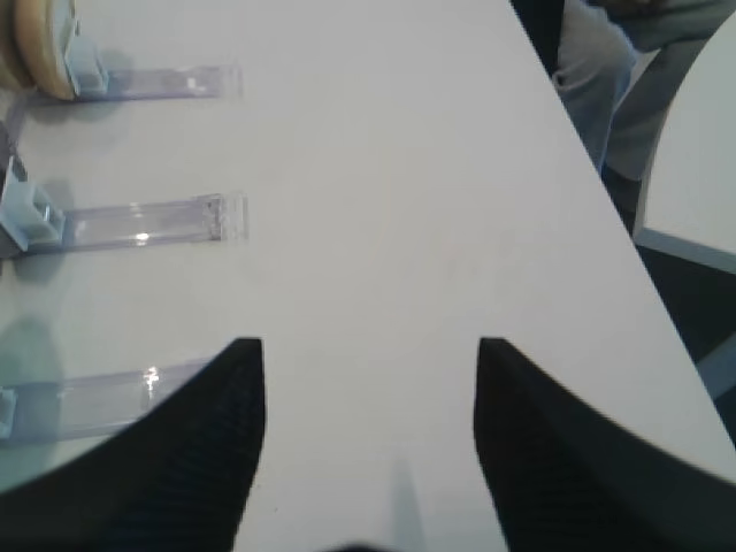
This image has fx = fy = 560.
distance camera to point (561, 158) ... 44 centimeters
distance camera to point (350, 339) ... 34 centimeters
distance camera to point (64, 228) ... 38 centimeters
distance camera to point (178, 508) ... 7 centimeters
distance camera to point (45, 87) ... 41 centimeters
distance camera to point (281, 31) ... 52 centimeters
